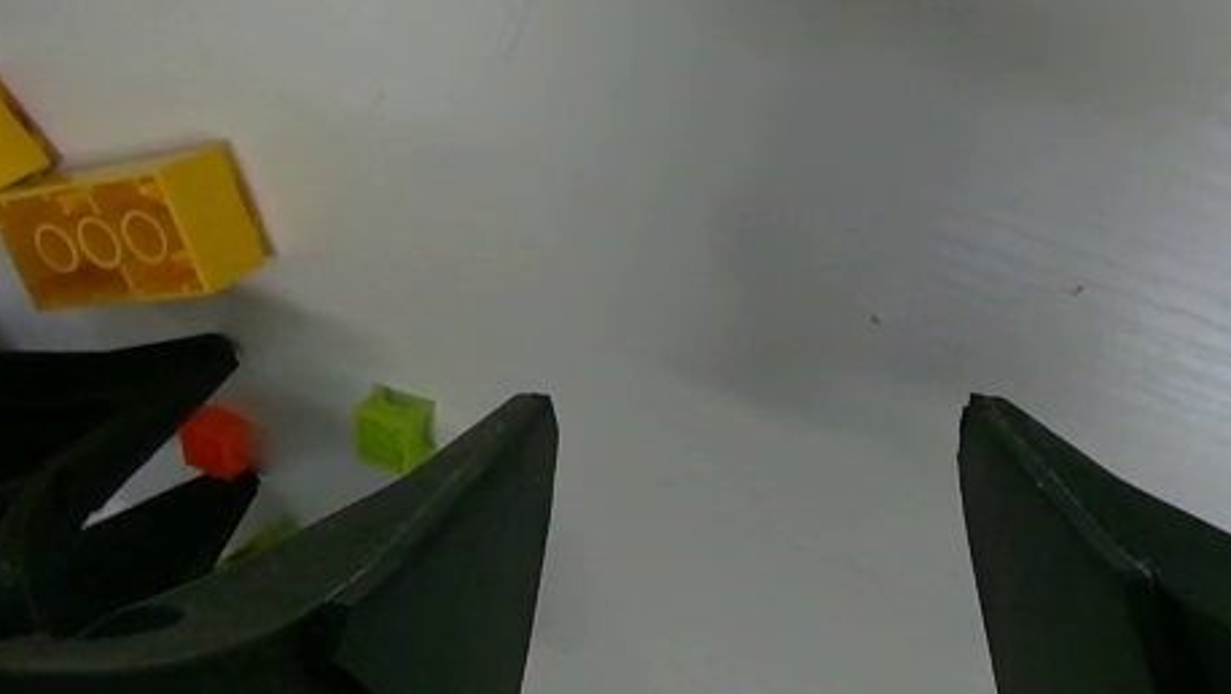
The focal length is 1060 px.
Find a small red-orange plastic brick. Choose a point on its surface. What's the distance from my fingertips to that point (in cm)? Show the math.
Where the fingertips would meet: at (754, 417), depth ~ 14.9 cm
Small red-orange plastic brick: at (213, 437), depth ~ 29.4 cm
Ahead = object depth - fingertip depth = 29.4 - 14.9 = 14.5 cm
Right of the fingertips ~ -15.4 cm
Down from the fingertips ~ 2.7 cm
Total distance = sqrt(ahead**2 + right**2 + down**2) = sqrt(14.5**2 + (-15.4)**2 + 2.7**2) = 21.3 cm
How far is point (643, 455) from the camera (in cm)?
25.4
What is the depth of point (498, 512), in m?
0.12
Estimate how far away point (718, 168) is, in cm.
21.7
